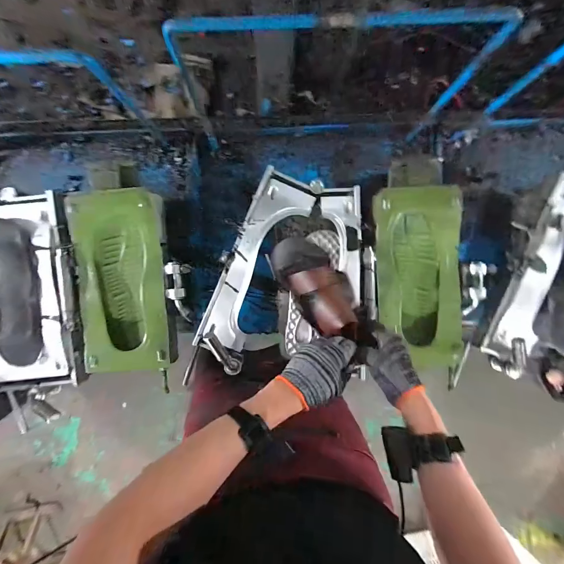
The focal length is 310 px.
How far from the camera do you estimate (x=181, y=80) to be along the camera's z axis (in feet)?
4.41

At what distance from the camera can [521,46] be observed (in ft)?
5.03

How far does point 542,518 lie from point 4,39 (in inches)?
147.87

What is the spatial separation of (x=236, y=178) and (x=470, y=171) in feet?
2.00

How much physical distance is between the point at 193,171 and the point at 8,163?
0.48 meters

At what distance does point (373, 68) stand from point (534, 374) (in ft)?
5.36

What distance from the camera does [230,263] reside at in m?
0.62

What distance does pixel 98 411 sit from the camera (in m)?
1.52

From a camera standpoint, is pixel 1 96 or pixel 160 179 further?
pixel 1 96

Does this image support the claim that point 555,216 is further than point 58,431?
No

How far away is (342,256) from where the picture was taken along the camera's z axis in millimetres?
610

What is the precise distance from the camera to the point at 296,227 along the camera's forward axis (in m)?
0.77

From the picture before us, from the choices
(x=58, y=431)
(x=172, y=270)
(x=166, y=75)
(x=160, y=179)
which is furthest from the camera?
(x=58, y=431)

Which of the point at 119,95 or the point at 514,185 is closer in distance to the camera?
the point at 514,185

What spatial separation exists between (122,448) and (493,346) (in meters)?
1.71

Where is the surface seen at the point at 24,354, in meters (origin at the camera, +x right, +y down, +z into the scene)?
(-0.522, 0.147, 0.622)

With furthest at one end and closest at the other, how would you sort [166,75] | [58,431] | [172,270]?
[58,431] → [166,75] → [172,270]

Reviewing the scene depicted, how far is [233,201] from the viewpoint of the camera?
816 mm

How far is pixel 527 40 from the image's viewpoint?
1.51 meters

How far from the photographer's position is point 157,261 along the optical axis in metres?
0.63

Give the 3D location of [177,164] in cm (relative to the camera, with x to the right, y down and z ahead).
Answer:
(-26.4, -29.6, 77.2)

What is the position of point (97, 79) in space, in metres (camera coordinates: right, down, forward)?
(-0.905, -0.992, 1.506)

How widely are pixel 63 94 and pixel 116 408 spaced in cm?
156.7
